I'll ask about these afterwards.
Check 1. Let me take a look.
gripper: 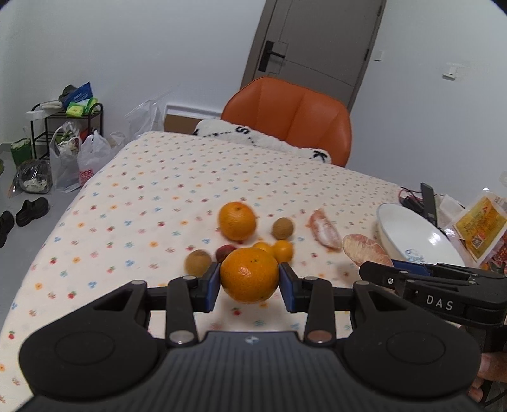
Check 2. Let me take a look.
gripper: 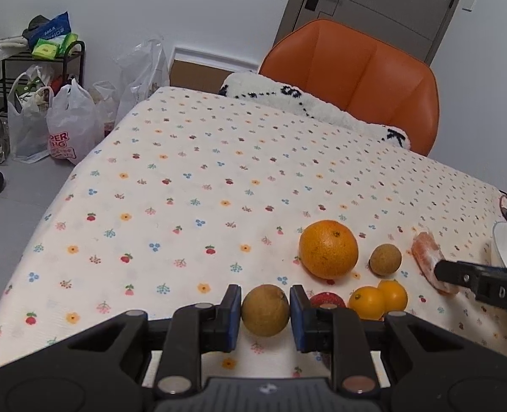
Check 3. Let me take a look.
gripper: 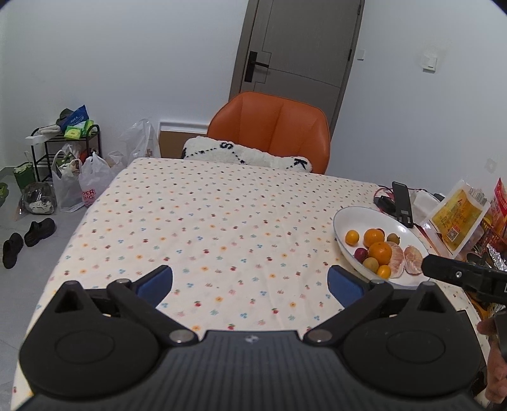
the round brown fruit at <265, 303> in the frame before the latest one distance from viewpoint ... 0.141 metres
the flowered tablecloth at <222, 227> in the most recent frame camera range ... 0.367 metres
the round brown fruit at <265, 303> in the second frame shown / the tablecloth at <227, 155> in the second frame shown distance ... 0.201 metres
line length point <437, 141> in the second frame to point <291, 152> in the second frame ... 1.388 metres
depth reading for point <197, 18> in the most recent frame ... 1.180 metres
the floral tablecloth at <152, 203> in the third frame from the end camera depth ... 0.268 metres
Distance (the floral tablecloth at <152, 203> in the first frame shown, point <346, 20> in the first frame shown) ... 1.873 metres
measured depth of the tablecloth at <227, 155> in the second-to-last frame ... 0.315 metres
